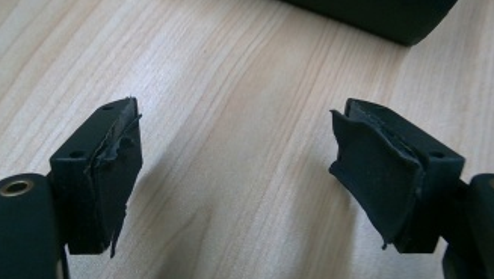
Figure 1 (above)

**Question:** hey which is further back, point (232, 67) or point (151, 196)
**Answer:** Point (232, 67)

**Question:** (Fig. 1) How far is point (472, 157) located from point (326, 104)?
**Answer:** Around 5.1 centimeters

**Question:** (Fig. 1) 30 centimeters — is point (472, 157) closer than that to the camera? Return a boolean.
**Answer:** True

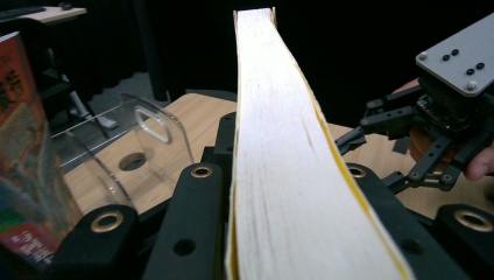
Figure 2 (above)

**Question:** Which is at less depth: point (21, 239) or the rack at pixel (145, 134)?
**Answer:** Point (21, 239)

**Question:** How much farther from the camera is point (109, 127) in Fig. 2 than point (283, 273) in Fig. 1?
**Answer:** 25.7 centimeters

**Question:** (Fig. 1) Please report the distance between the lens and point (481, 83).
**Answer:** Around 13.2 centimeters

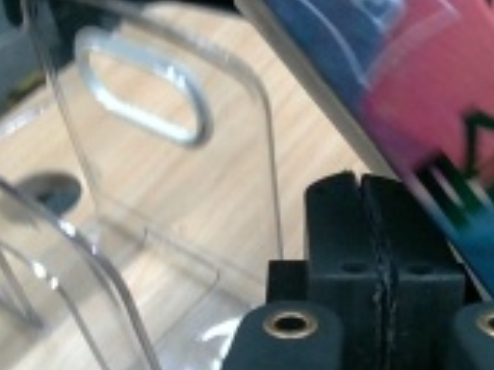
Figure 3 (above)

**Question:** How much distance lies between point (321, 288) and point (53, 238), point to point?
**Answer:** Around 15.8 centimeters

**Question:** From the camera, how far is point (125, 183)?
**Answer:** Around 34.5 centimeters

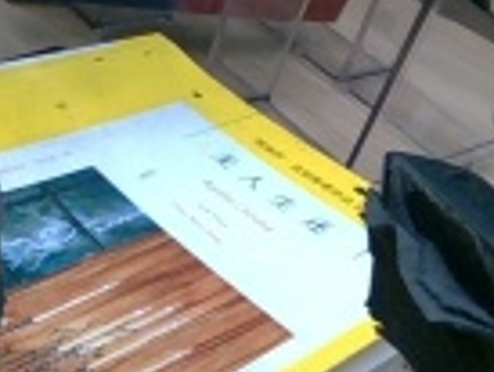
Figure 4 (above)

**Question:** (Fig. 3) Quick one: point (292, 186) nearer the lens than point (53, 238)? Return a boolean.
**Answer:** False

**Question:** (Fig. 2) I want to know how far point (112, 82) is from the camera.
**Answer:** Around 228.8 centimeters

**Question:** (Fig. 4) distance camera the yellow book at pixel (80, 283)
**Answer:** Around 18.1 centimeters

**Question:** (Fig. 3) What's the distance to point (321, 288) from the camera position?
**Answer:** Around 8.4 centimeters

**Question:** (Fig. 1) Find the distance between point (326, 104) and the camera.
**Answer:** Around 12.3 centimeters

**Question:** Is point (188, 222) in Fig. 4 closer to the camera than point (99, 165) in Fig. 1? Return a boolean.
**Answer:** False

